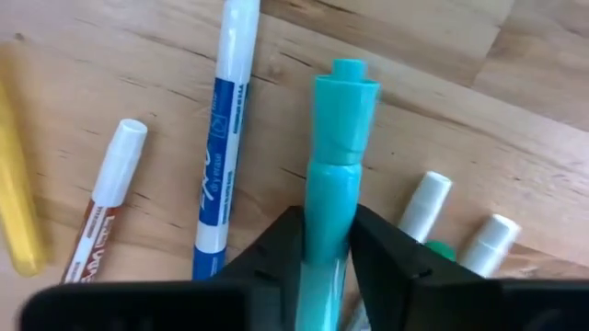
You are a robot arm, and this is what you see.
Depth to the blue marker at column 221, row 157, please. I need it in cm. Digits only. 8.0
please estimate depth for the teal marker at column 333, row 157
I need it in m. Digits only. 0.080
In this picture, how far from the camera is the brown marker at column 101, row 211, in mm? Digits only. 91
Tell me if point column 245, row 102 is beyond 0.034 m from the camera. Yes
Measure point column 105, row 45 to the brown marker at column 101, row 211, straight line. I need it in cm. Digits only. 4.9
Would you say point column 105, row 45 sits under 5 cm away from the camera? No
